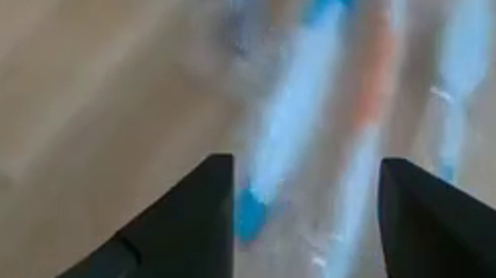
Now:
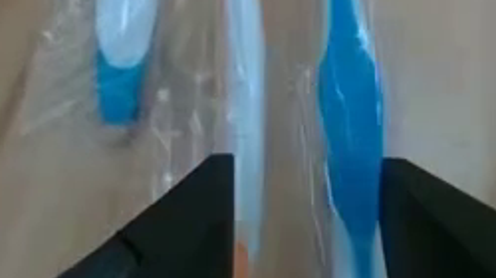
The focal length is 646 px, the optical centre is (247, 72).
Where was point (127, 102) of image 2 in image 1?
[254, 226]
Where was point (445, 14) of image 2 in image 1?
hidden
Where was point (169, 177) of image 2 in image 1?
out of view
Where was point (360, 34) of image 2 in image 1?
hidden
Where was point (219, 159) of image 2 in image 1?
on the gripper
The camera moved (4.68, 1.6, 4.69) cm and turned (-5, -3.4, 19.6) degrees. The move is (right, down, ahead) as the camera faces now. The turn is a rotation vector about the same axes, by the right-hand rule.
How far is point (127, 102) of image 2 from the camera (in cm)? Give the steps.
Same point in image 1: (254, 226)
Lens distortion: small
With the camera's turn undone = (254, 226) rotated by (5, 3.4, -19.6) degrees = (333, 152)
Shift in x = 333 − 127 = 206 px
Pixels from centre = 333 − 247 = 86 px
Depth = (focal length × move right − pixels from centre × move ahead) ÷ shift = (646 × 4.68 − 86 × 4.69) ÷ 206 = (3023.28 − 403.34) ÷ 206 = 2619.94 ÷ 206 = 12.7 cm
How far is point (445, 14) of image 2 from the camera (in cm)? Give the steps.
Same point in image 1: hidden, so can't triangulate
Depth ≈ 13.4 cm
